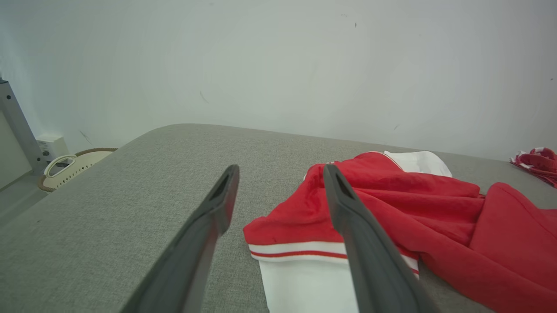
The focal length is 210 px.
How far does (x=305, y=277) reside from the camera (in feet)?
0.594

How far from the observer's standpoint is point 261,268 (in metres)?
0.185

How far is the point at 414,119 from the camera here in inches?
22.64

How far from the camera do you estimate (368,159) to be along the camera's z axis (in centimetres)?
29.6

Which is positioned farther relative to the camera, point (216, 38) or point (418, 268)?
point (216, 38)

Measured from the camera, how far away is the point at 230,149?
358 millimetres

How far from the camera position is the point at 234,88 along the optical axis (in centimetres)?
58.0

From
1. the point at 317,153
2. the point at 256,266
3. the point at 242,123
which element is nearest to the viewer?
the point at 256,266

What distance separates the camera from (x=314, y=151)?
372 mm

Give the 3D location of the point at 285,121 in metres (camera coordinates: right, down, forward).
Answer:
(0.027, -0.084, 0.608)

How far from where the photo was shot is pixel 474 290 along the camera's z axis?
0.167m

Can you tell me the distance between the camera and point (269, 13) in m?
0.499

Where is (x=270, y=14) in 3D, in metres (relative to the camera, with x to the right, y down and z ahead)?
(-0.012, -0.327, 0.499)

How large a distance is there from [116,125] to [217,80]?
1.209ft

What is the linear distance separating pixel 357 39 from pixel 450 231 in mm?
462

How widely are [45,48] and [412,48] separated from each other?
100.5 cm

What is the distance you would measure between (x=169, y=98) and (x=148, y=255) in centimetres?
52.1

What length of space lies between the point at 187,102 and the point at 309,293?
580 mm

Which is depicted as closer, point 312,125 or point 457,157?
point 457,157

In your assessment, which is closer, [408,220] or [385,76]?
[408,220]

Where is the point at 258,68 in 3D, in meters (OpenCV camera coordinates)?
(-0.045, -0.217, 0.552)

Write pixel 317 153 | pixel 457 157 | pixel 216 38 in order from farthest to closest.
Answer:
pixel 216 38, pixel 457 157, pixel 317 153

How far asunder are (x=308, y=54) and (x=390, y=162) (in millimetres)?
357
